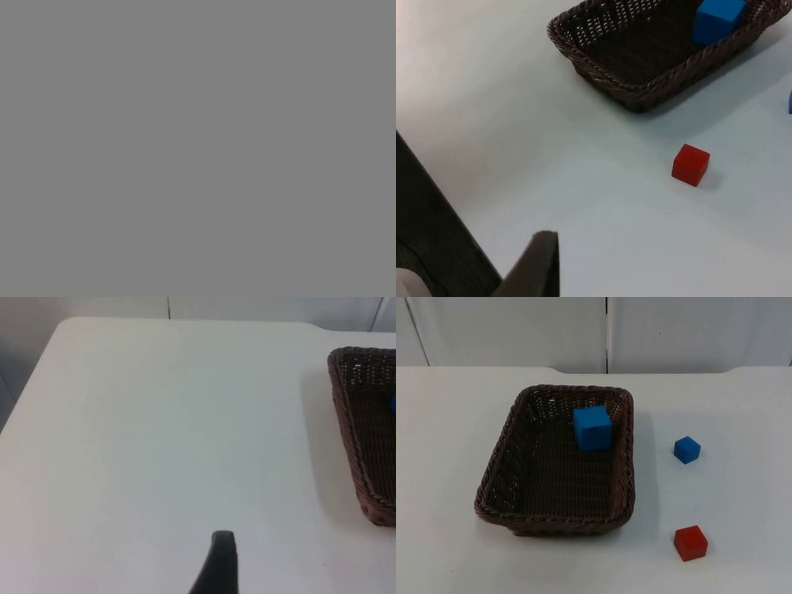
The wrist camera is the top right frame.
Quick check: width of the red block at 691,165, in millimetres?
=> 34 millimetres, roughly.
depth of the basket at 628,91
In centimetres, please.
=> Close to 48.2 centimetres.
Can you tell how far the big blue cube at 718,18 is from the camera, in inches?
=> 22.2 inches from the camera.
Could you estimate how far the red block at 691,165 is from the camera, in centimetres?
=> I'd estimate 44.6 centimetres.
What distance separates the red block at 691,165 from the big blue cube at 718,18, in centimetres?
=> Around 22.9 centimetres, point to point.
